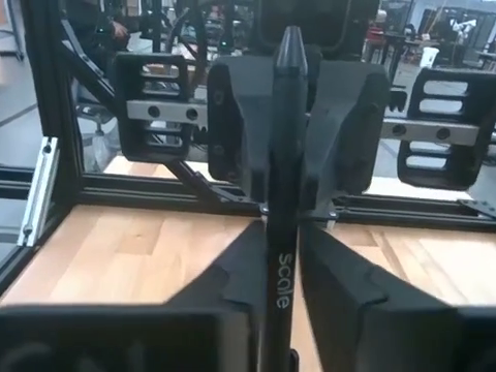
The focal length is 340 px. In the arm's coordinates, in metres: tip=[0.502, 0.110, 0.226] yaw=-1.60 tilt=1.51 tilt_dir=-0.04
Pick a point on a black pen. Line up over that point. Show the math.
Black pen: pixel (278, 186)
Where the gripper would land: (286, 242)
Error right in the picture: about -0.006 m
Error up in the picture: about -0.006 m, after correcting for the viewing angle (in raw pixels, the point is above the landing spot)
Picture right, in the arm's axes = (cos(yaw), sin(yaw)) = (cos(-1.60), sin(-1.60)) = (-0.029, -1.000)
Picture up, in the arm's axes = (-sin(yaw), cos(yaw)) = (1.000, -0.029)
Move = error right * picture right + error up * picture up = -0.006 * (-0.029, -1.000) + (-0.006) * (1.000, -0.029) = (-0.006, 0.006) m
New position = tip + move = (0.502, 0.110) + (-0.006, 0.006) = (0.496, 0.116) m
Length of the move = sqrt((-0.006)^2 + 0.006^2) = 0.008 m
Lined up already (within 0.02 m)? 0.008 < 0.02, so yes
